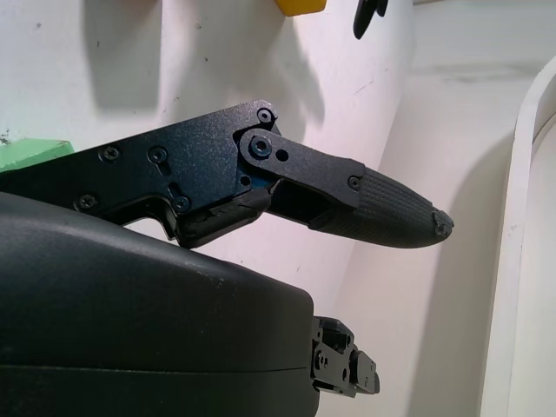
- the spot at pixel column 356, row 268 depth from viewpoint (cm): 82.8
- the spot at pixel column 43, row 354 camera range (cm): 4.7
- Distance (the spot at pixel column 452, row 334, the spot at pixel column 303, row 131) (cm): 56.7
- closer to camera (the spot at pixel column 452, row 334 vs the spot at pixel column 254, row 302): spot at pixel column 254, row 302
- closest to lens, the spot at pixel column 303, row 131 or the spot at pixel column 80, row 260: spot at pixel column 80, row 260
